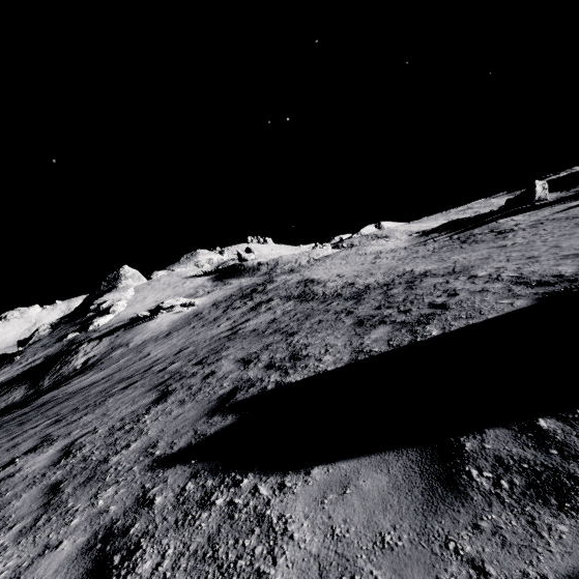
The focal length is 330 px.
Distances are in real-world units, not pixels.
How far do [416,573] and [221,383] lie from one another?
581 cm

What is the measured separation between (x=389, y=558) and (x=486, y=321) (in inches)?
183

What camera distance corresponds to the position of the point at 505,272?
901cm

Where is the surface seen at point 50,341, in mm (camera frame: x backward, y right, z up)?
(-54609, -39744, -8669)

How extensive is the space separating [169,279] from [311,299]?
221 ft

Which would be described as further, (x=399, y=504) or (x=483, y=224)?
(x=483, y=224)

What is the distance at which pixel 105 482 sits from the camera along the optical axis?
4.39 metres

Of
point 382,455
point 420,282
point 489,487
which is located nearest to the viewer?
point 489,487

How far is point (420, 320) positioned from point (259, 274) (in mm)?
53148

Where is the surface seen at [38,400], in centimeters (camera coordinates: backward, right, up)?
(-1781, -1364, -605)

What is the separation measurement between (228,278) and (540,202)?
1978 inches

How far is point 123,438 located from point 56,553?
271 cm

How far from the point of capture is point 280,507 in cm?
281

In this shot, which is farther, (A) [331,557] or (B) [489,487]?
(B) [489,487]

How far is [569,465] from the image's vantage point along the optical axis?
2270 millimetres

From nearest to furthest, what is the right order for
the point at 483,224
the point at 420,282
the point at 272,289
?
the point at 420,282 → the point at 272,289 → the point at 483,224

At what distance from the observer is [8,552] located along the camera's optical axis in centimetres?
349

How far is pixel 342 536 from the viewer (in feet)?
7.57

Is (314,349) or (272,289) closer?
(314,349)

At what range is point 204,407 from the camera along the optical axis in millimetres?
6035

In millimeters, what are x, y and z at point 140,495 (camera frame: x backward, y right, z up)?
(-3754, -1719, -2377)

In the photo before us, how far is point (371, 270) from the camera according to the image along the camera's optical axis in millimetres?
24192

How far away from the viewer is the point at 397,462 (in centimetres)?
287
